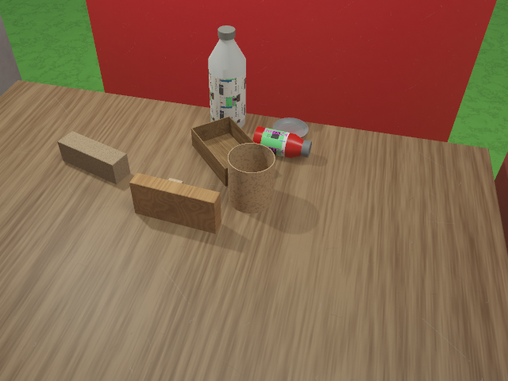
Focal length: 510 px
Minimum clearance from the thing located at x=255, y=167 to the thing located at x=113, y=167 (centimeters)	18.2 cm
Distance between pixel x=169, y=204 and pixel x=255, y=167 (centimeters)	16.3 cm
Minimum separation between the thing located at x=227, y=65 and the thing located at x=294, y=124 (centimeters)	5.8 cm
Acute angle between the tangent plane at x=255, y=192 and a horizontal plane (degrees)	90°
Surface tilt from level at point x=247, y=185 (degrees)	90°
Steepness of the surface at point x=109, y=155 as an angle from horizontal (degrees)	0°
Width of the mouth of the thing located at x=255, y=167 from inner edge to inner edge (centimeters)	7.2 cm
